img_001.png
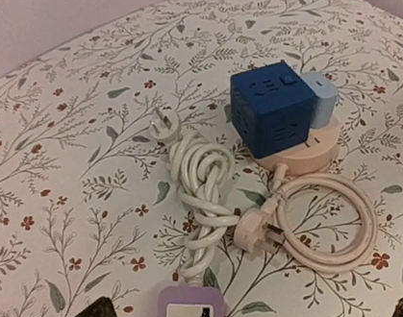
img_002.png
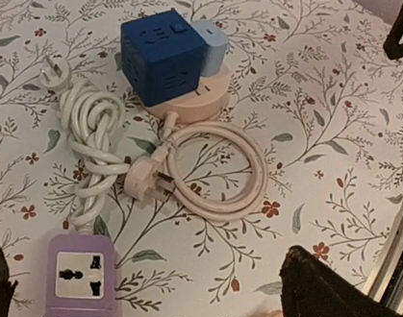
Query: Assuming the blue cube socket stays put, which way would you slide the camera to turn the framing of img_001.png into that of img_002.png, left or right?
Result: right
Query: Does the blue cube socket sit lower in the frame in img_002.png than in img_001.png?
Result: no
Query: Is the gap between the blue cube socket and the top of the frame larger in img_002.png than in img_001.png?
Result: no
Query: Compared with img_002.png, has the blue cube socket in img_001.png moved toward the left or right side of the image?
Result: right
